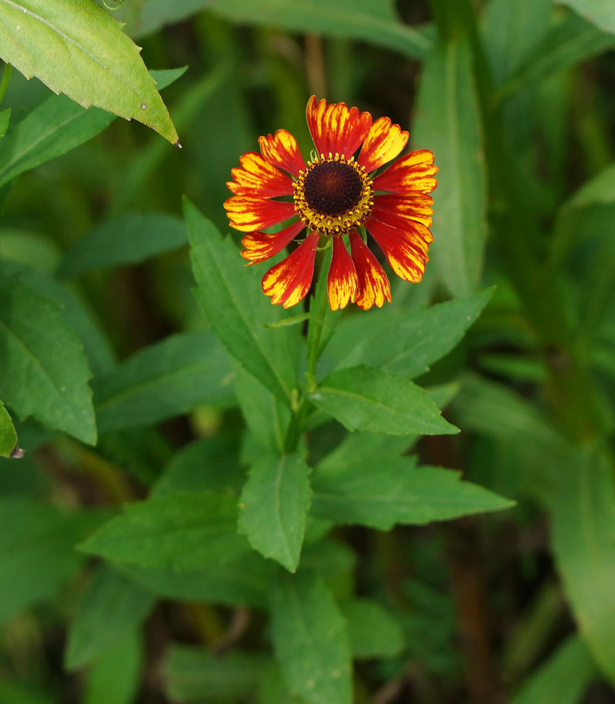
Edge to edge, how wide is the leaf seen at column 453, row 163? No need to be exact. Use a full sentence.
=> In reality, the leaf seen at column 453, row 163 is 1 inch wide.
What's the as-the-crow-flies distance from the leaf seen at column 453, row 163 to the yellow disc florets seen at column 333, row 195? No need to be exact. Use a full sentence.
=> The actual distance between the leaf seen at column 453, row 163 and the yellow disc florets seen at column 333, row 195 is close to 5 inches.
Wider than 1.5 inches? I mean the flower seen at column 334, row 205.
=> yes
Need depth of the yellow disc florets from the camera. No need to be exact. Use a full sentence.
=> Looking through the camera, the yellow disc florets is about 10 inches away.
